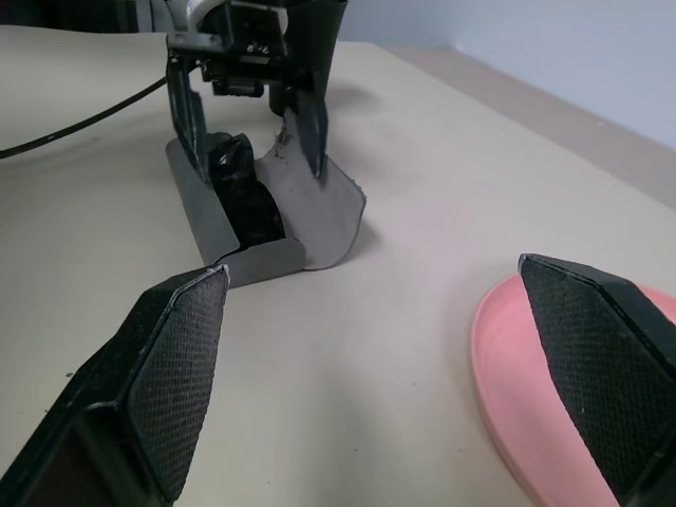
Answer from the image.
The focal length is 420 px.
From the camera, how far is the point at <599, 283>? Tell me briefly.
Depth: 74 millimetres.

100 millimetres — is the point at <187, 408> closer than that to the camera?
Yes.

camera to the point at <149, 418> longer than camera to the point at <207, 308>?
No.

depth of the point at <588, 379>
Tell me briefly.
Somewhere near 74 millimetres.

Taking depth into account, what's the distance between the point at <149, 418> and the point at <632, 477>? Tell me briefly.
approx 75 millimetres

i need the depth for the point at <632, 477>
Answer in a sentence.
The depth is 64 millimetres.

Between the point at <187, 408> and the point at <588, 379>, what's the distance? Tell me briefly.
73 millimetres

